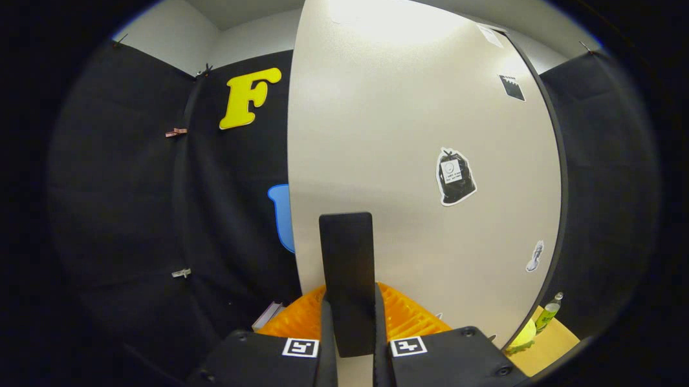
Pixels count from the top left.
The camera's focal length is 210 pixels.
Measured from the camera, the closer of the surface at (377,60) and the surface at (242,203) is the surface at (377,60).
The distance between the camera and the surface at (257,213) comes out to 77.6 cm.
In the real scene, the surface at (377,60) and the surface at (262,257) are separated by 80.0 cm, point to point.
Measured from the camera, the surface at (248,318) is 68.3 cm away.
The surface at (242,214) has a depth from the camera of 76.8 cm.
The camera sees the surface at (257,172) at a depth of 79.1 cm.
